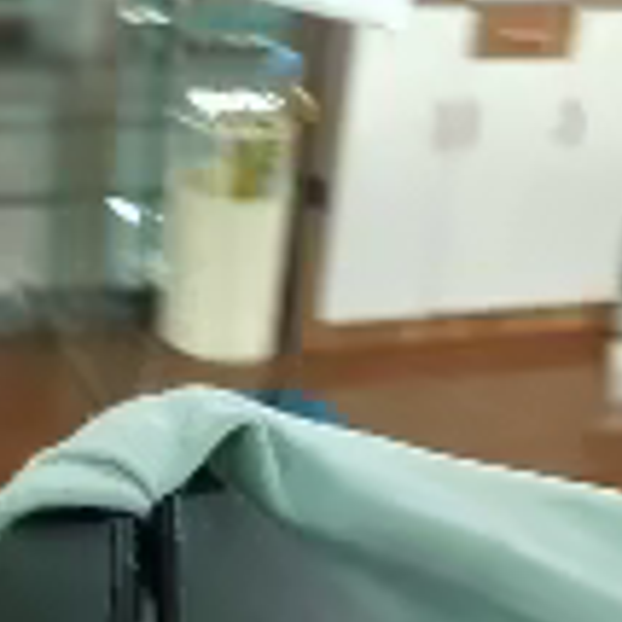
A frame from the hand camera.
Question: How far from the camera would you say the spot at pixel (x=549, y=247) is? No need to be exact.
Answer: 3.3 m

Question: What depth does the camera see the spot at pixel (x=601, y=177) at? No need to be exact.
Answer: 3.3 m

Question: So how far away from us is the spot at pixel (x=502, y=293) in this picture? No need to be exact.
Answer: 3.3 m

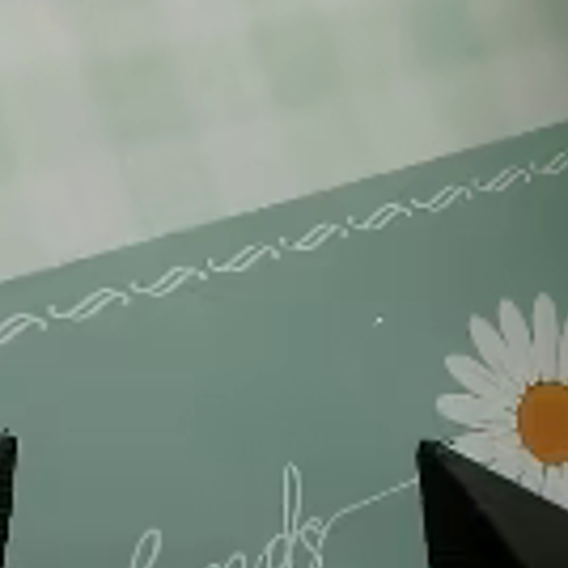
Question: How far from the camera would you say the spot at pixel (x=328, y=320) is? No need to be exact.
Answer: 0.4 m

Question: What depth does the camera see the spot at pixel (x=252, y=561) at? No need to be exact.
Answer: 0.4 m

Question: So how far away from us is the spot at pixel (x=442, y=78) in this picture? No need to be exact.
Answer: 0.5 m

